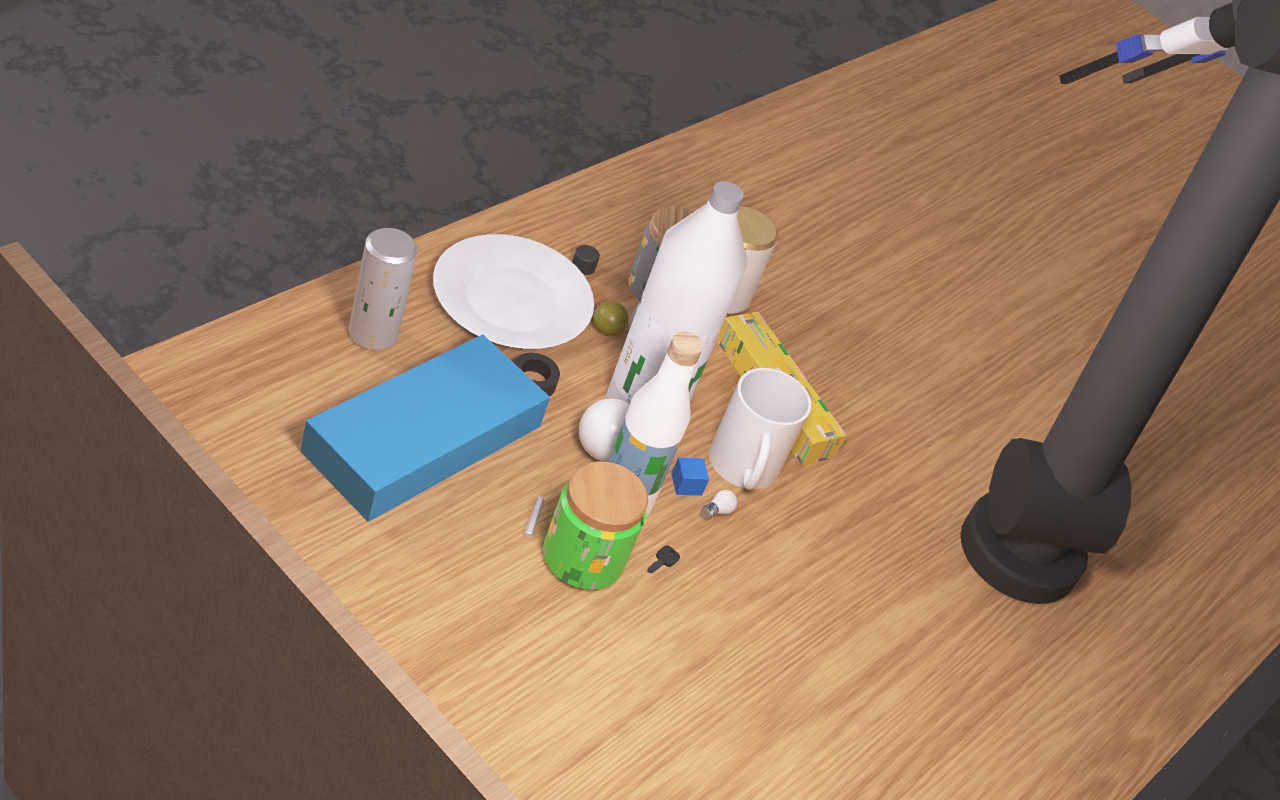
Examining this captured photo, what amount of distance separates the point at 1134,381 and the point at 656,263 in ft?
1.569

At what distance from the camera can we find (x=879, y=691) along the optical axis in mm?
1609

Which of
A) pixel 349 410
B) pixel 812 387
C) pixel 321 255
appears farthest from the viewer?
pixel 321 255

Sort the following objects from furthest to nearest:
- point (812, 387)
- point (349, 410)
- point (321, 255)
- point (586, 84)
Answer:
1. point (586, 84)
2. point (321, 255)
3. point (812, 387)
4. point (349, 410)

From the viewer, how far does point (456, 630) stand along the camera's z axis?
5.005 feet

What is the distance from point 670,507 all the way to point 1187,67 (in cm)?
143.8

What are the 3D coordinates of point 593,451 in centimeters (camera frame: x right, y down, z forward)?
(-4.8, 5.3, 168.9)

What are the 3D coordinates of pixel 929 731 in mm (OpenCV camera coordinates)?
(281, 322, 1592)

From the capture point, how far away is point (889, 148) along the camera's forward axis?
226.6cm

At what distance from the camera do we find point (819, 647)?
1627 millimetres

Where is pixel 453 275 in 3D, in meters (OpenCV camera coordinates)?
(-0.209, -0.140, 1.839)

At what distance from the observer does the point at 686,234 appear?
1.599 metres

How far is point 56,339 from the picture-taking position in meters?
1.419

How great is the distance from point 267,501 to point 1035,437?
90.0 centimetres

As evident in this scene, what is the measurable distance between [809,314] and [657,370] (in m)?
0.348

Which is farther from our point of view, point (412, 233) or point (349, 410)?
point (412, 233)

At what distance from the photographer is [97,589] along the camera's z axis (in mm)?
1581

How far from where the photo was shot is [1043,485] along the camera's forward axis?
1.661 m

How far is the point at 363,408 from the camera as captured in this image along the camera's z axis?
161.8 cm

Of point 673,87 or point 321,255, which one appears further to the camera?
point 673,87

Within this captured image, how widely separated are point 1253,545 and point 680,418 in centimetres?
76.2

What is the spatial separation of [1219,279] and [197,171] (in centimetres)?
196.8

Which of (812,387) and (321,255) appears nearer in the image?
(812,387)
